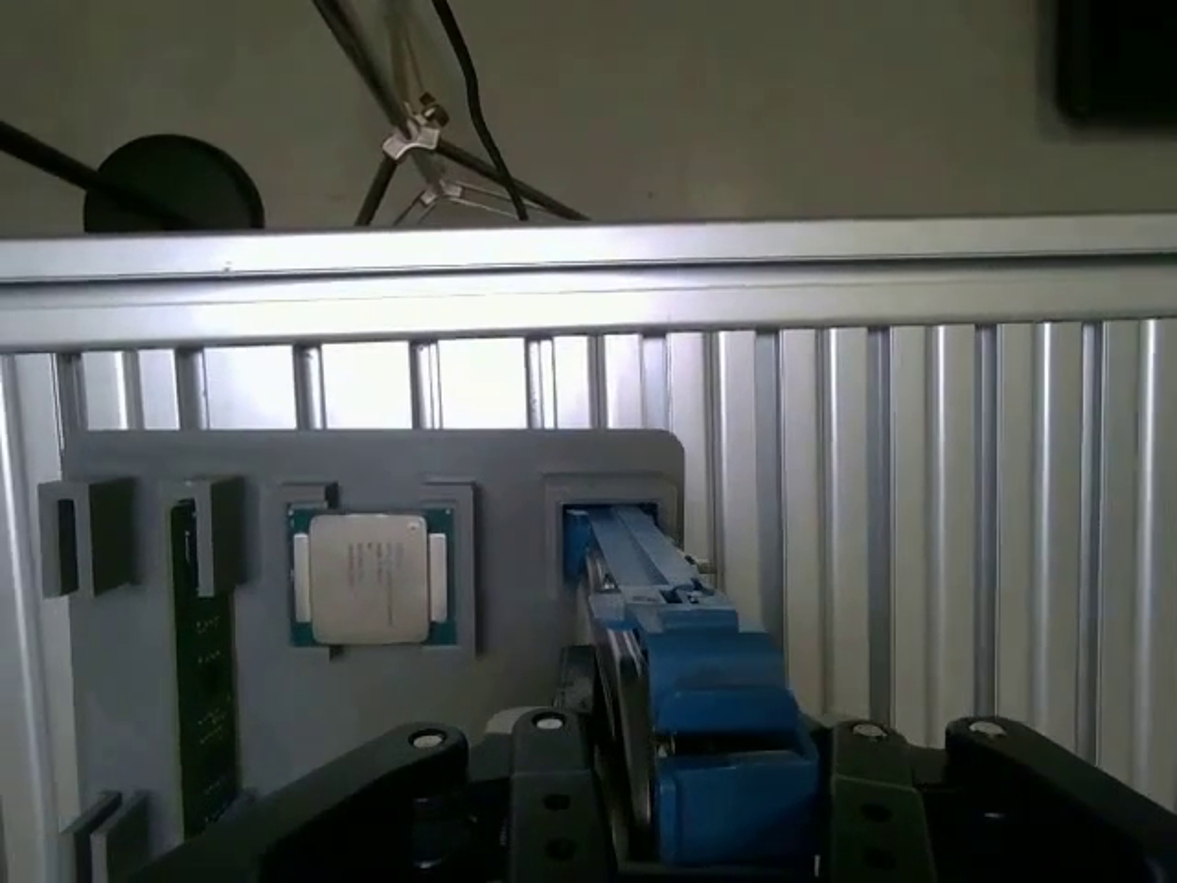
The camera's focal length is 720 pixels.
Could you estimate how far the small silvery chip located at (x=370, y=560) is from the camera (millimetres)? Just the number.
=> 229
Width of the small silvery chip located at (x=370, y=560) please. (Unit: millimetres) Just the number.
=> 37
